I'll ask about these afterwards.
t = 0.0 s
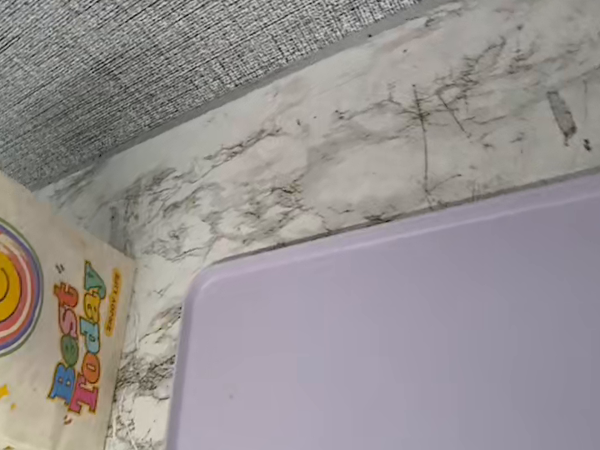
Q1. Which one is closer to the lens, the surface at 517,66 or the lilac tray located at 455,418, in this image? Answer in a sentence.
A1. Comparing how far the surface at 517,66 and the lilac tray located at 455,418 are from the camera, the nearer is the lilac tray located at 455,418.

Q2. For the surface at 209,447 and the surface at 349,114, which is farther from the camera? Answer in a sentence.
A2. Between the surface at 209,447 and the surface at 349,114, the more distant from the lens is the surface at 349,114.

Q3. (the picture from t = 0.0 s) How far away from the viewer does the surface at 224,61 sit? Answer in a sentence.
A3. The z-distance from the camera to the surface at 224,61 is 63.0 centimeters.

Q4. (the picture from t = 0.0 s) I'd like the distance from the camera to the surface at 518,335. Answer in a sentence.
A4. The depth at the surface at 518,335 is 38.9 centimeters.

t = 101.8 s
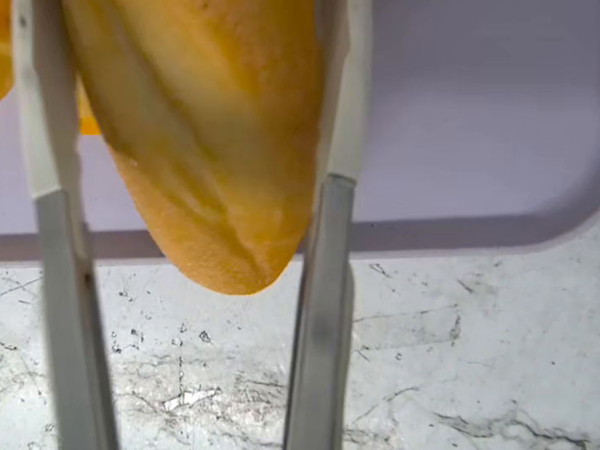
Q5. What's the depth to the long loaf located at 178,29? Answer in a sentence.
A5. The distance from the camera to the long loaf located at 178,29 is 12.8 centimeters.

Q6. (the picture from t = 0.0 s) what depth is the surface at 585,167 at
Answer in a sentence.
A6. The z-distance from the camera to the surface at 585,167 is 42.1 centimeters.

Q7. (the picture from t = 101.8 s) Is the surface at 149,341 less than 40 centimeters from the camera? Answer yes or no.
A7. yes

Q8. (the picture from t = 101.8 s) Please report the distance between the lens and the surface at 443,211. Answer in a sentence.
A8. From where the picture was taken, the surface at 443,211 is about 20.9 centimeters away.

